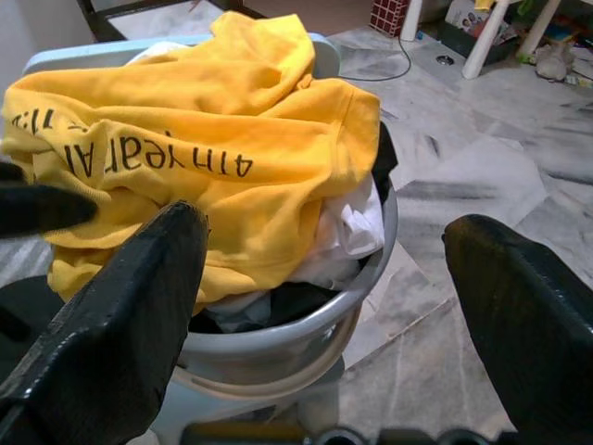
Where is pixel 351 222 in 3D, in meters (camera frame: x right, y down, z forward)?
(0.042, 0.000, 0.291)

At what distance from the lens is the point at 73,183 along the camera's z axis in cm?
26.8

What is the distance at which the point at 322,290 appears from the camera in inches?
11.90

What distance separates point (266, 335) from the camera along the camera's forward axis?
0.278 metres

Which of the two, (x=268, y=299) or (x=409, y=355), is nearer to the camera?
(x=268, y=299)

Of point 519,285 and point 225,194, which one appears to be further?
point 225,194

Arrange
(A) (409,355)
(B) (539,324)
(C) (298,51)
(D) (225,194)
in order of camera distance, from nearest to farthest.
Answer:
(B) (539,324)
(D) (225,194)
(C) (298,51)
(A) (409,355)

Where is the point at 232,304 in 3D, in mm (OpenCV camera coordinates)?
(-54, 67, 304)

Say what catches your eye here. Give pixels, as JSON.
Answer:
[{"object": "basket", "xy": [306, 344]}]

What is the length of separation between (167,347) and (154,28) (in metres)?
1.024

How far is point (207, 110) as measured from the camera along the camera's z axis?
30.1 cm

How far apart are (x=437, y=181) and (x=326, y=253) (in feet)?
3.189

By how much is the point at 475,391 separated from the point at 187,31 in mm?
1063

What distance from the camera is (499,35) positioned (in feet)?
4.842

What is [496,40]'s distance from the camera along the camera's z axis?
1.481 m

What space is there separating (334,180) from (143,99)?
0.553 ft

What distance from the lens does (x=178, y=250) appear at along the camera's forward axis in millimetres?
78

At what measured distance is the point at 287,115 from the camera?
1.020 feet
